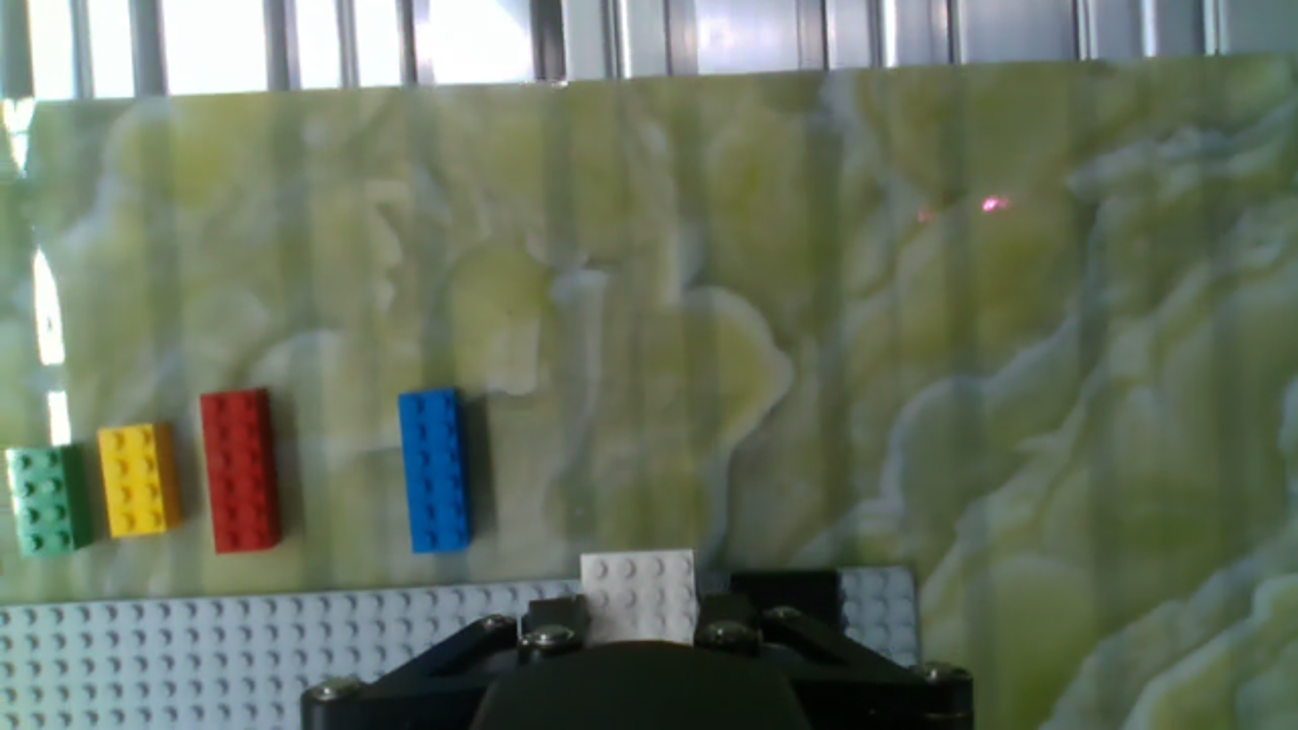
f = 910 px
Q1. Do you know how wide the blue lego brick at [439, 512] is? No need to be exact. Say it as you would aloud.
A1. sixteen millimetres

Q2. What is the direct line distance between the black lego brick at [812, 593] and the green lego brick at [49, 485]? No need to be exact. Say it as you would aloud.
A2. two hundred twenty-five millimetres

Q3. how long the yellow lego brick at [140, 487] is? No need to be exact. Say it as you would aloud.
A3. thirty-two millimetres

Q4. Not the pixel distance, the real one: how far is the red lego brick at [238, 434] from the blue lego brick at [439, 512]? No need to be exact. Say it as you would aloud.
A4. sixty-two millimetres

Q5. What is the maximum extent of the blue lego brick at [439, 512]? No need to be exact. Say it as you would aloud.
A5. forty-seven millimetres

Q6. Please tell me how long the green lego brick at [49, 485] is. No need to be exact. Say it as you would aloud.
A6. thirty-two millimetres

